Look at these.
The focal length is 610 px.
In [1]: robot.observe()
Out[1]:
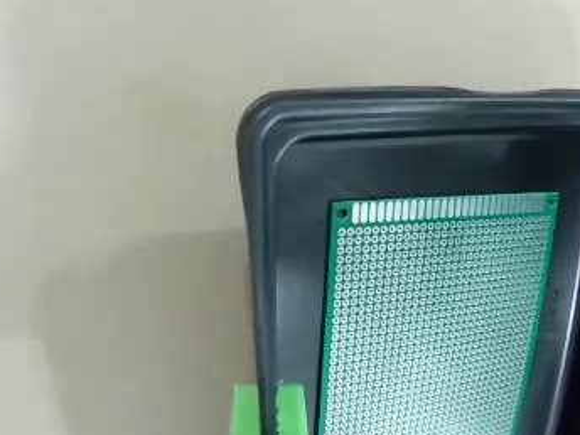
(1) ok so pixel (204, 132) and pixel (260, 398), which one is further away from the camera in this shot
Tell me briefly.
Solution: Pixel (204, 132) sits farther back.
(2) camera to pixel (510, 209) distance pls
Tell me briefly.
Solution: Close to 16.2 cm.
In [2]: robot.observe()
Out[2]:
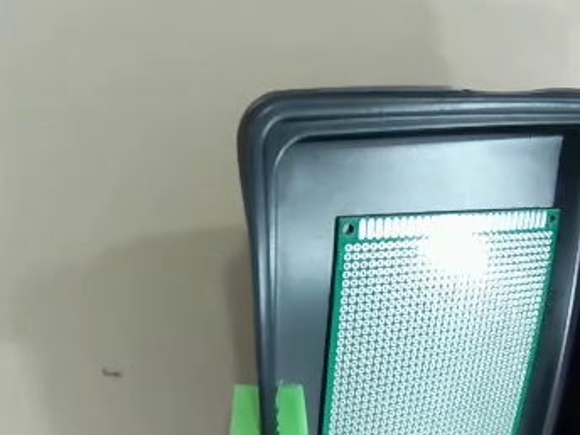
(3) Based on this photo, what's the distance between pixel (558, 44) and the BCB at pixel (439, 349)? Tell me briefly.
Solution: About 13.4 cm.
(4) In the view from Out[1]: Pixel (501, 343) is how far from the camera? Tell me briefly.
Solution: 17.4 cm, roughly.
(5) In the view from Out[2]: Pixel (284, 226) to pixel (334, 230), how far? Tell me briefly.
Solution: approx 1.3 cm
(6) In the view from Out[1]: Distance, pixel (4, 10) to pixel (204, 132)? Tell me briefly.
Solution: Around 7.0 cm.
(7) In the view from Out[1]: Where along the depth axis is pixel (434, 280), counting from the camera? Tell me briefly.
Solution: 16.2 cm or so.
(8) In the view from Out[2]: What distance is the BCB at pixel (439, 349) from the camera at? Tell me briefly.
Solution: The camera is 16.8 cm from the BCB at pixel (439, 349).
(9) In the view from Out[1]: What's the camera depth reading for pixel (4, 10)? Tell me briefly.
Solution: Estimated at 15.3 cm.
